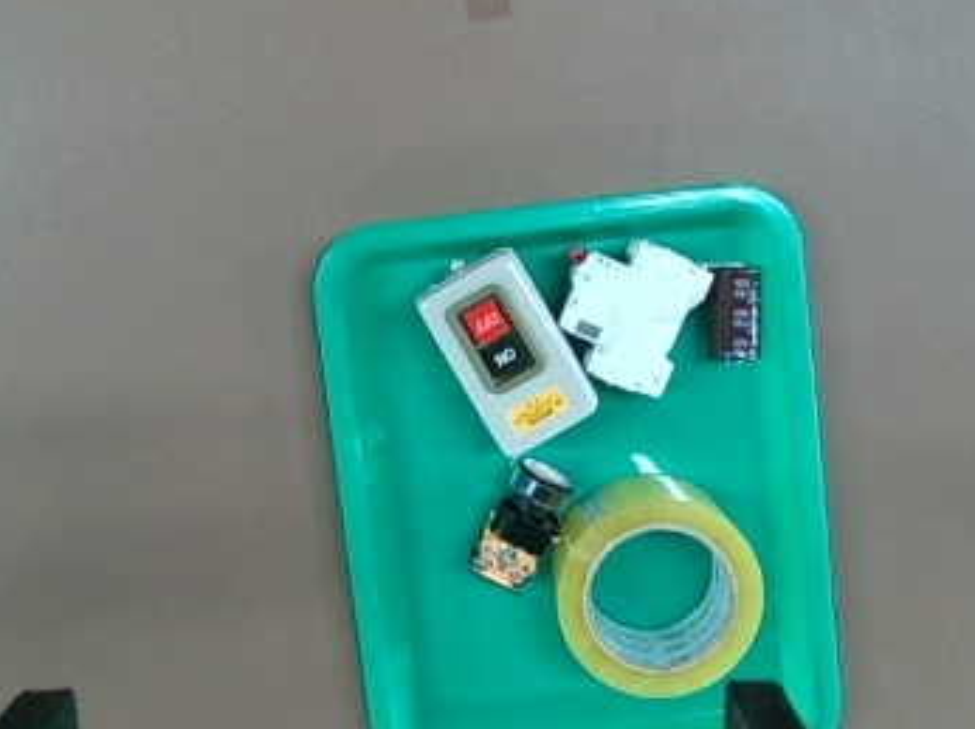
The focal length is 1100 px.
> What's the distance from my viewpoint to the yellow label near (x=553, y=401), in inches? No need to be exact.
Roughly 22 inches.
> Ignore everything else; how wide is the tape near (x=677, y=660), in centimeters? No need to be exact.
Roughly 11 centimeters.
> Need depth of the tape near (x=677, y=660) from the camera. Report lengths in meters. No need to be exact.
Roughly 0.59 meters.
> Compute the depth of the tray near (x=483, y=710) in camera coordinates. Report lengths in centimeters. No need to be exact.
Roughly 64 centimeters.
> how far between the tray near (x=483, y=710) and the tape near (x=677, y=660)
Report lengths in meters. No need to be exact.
Roughly 0.12 meters.
